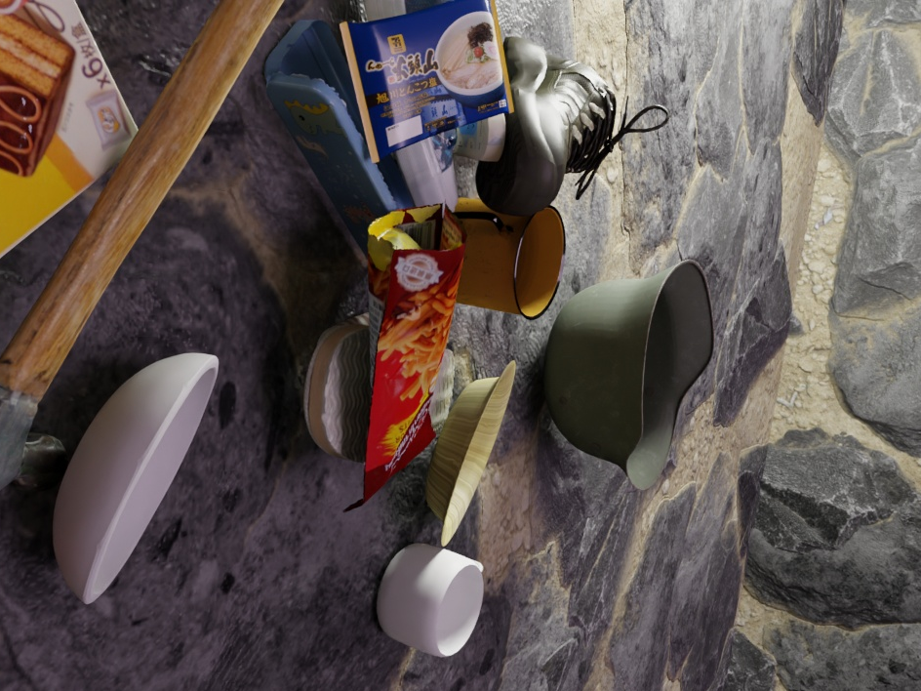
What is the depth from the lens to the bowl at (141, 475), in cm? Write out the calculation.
Opposite edges: (214, 355), (76, 597)
Actual size across the view: about 15.5 cm
Size in pixels = sqrt((214 - 76)^2 + (597 - 355)^2) = 279 px
Focal length: about 900 px
Depth = focal length * actual size / size in pixels = 900 * 15.5 / 279 = 50.0 cm
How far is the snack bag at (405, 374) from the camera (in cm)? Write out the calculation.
Opposite edges: (397, 210), (374, 494)
Actual size across the view: about 20.6 cm
Size in pixels = sqrt((397 - 374)^2 + (494 - 210)^2) = 285 px
Depth = focal length * actual size / size in pixels = 900 * 20.6 / 285 = 65.1 cm
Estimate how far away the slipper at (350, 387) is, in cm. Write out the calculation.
Opposite edges: (304, 384), (454, 384)
Actual size across the view: about 12.2 cm
Size in pixels = 454 - 304 = 150 px
Depth = focal length * actual size / size in pixels = 900 * 12.2 / 150 = 73.2 cm
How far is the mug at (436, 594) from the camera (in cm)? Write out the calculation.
Opposite edges: (446, 548), (413, 648)
Actual size across the view: about 10.0 cm
Size in pixels = sqrt((446 - 413)^2 + (648 - 548)^2) = 105 px
Depth = focal length * actual size / size in pixels = 900 * 10.0 / 105 = 85.7 cm
